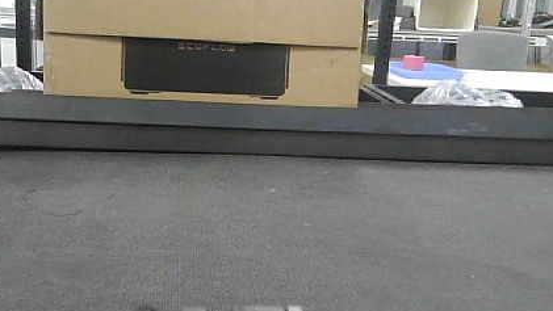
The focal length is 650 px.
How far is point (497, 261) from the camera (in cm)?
58.8
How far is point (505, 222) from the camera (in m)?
0.692
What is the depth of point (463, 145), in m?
0.976
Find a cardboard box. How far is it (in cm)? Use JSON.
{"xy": [202, 25], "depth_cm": 93.6}
